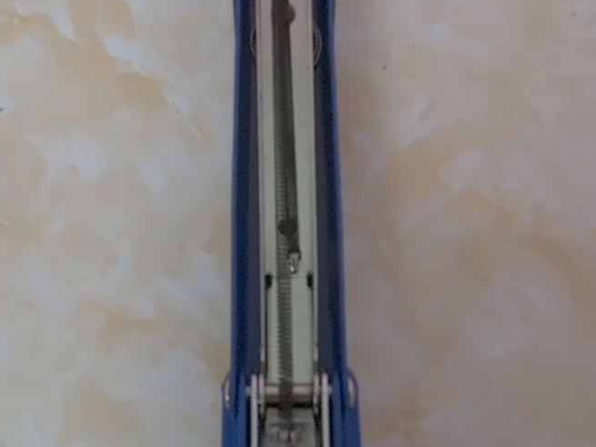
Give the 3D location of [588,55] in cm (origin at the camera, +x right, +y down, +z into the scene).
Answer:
(7.6, -4.1, 16.7)

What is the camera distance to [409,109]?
0.16 meters

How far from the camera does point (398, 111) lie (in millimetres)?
164

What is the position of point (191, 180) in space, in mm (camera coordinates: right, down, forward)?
(-29, -10, 160)

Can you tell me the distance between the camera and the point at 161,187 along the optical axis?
16.0cm

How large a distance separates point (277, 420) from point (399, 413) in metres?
0.04

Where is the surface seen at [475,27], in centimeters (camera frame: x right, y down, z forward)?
(4.7, -4.9, 17.0)

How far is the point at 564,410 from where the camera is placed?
0.482 ft

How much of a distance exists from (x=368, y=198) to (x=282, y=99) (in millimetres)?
37

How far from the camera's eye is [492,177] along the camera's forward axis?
0.525 feet

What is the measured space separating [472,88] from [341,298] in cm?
7.1

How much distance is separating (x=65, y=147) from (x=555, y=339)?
0.439ft

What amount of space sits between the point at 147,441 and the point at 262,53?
9.0 centimetres

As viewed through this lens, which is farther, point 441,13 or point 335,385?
point 441,13

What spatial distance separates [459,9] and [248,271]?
0.307 feet

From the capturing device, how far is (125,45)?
17.0cm

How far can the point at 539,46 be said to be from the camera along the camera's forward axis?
168 mm

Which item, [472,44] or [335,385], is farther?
[472,44]

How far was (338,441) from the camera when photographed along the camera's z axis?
0.12 metres

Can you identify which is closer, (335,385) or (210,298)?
(335,385)

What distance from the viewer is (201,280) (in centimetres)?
15.4
